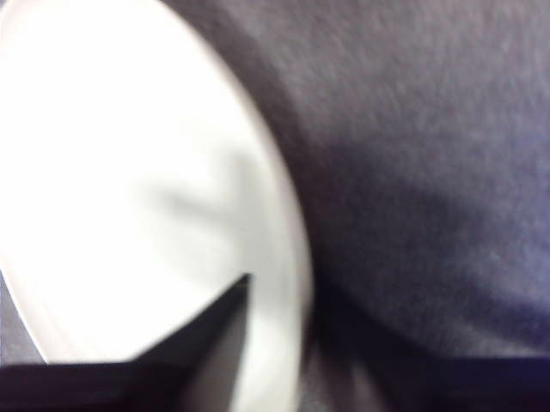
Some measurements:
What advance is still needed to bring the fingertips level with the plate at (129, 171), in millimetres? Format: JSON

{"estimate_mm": 46}

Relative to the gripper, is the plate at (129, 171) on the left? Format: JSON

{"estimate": true}

